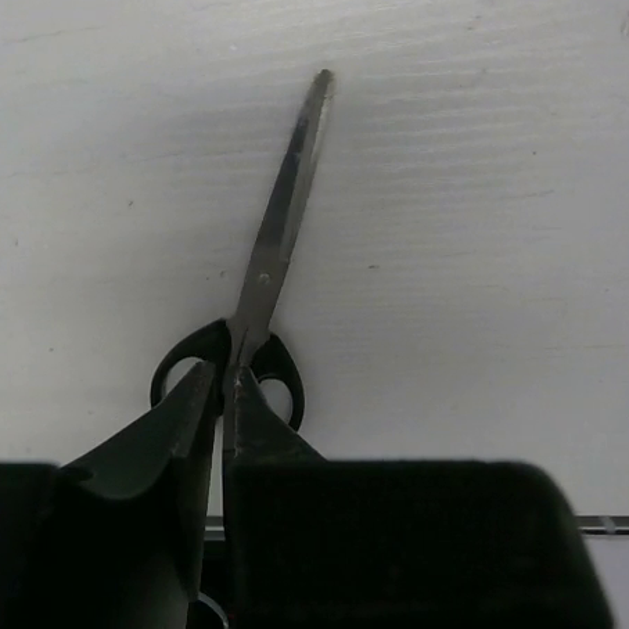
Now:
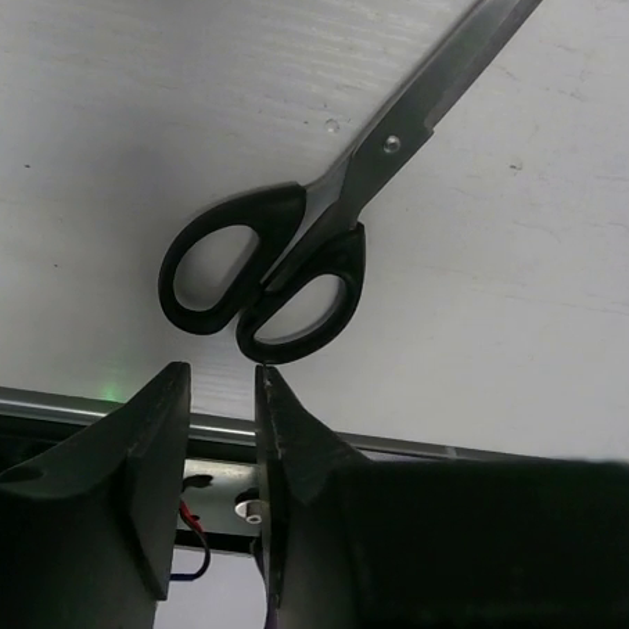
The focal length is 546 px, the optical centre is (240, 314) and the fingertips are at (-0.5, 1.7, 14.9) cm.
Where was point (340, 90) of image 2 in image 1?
[219, 253]
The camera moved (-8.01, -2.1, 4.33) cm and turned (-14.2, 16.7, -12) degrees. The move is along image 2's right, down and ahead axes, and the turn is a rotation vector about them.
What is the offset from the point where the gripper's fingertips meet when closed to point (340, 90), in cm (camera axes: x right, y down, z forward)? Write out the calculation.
Same point in image 1: (219, 253)
Lens distortion: small
With the camera's turn undone = (219, 253) rotated by (14.2, -16.7, 12) degrees = (77, 80)
Disparity in x = 77 - 340 = -263 px
Pixels from centre = 77 - 240 = -163 px
Depth = (focal length * move right - pixels from centre * move ahead) / disparity = (546 * (-8.01) - (-163) * 4.33) / (-263) = (-4373.46 - (-705.79)) / (-263) = -3667.67 / (-263) = 13.9 cm
Right of the camera = (x - centre x) * depth / focal length = (340 - 240) * 13.9 / 546 = 2.5 cm
Down from the camera = (y - centre y) * depth / focal length = (90 - 314) * 13.9 / 546 = -5.7 cm
From the fingertips = (right, down, depth) - fingertips = (2.5, -5.7, 13.9) - (-0.5, 1.7, 14.9) = (3.0, -7.4, -1.0) cm
Between the fingers? no
